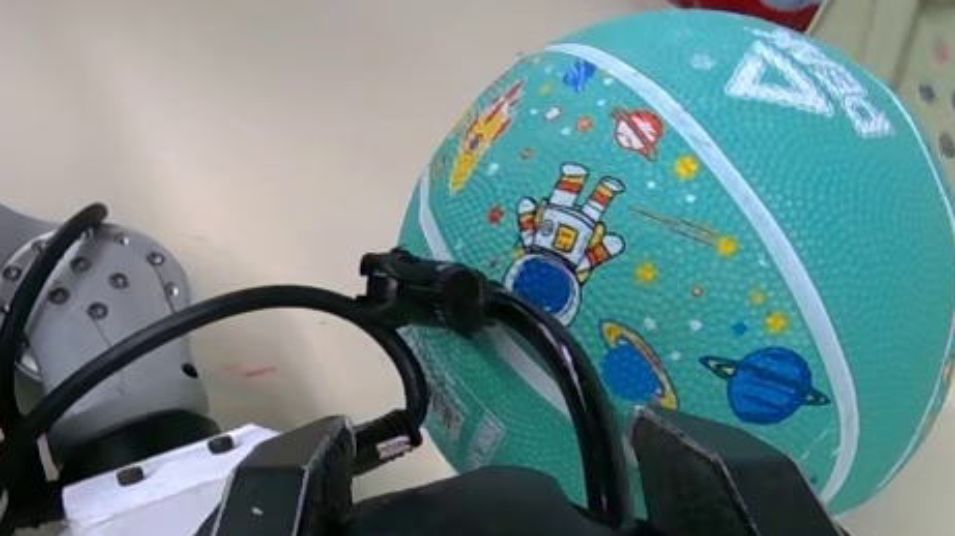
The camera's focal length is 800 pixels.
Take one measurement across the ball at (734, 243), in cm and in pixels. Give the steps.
True span ≈ 14.8 cm
Endpoints: (519, 60), (935, 415)
Span in the image = sqrt((935 - 519)^2 + (415 - 60)^2) = 547 px
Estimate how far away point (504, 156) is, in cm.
20.6
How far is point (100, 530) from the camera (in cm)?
15.9
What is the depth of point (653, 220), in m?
0.184
